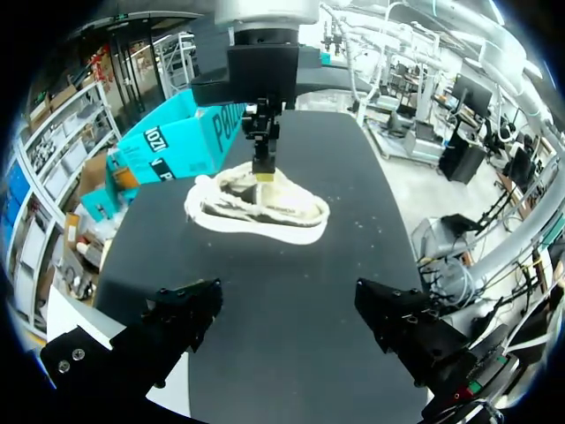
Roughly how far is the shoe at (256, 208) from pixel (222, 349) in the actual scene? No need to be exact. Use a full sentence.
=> From the shoe at (256, 208) to pixel (222, 349) it is 8 in.
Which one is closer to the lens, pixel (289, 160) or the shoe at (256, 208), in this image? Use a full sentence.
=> Between the shoe at (256, 208) and pixel (289, 160), the nearer to the camera turns out to be the shoe at (256, 208).
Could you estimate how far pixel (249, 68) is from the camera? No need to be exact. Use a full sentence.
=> The distance between the lens and pixel (249, 68) is 5 in.
